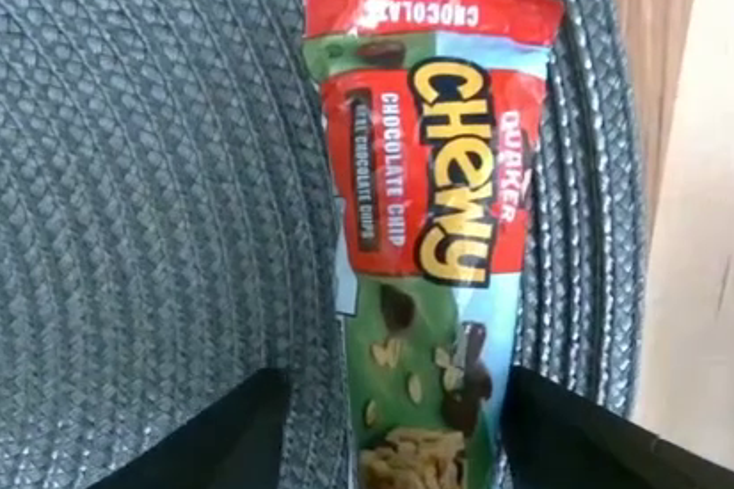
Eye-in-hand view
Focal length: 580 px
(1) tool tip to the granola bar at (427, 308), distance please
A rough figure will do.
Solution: 3 cm.
